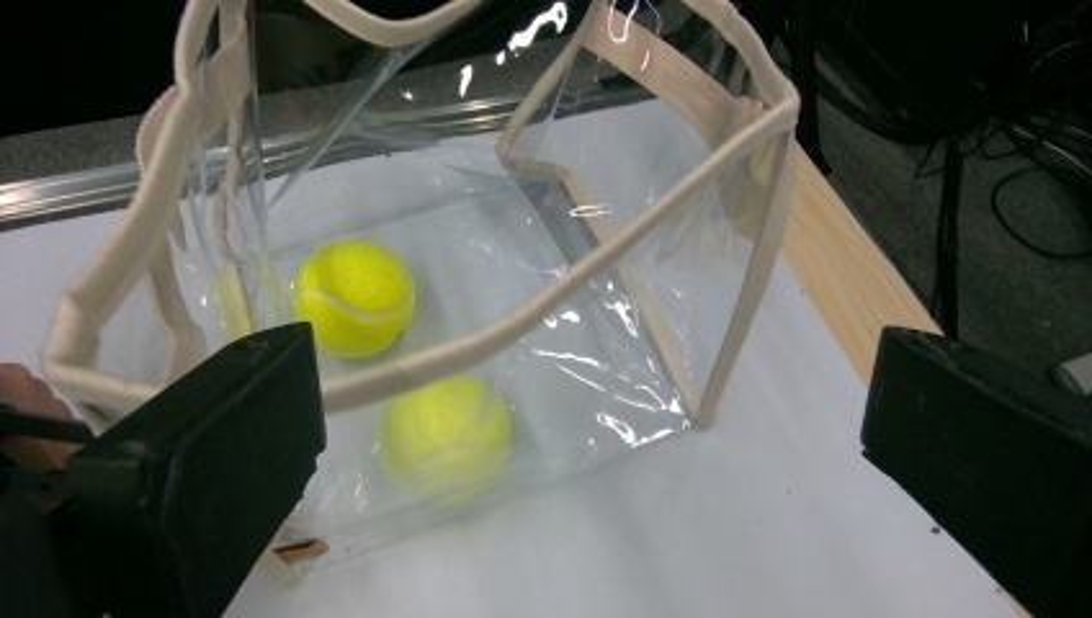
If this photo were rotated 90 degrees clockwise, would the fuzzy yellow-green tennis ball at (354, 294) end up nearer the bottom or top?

top

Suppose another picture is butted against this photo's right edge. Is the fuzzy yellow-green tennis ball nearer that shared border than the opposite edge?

no

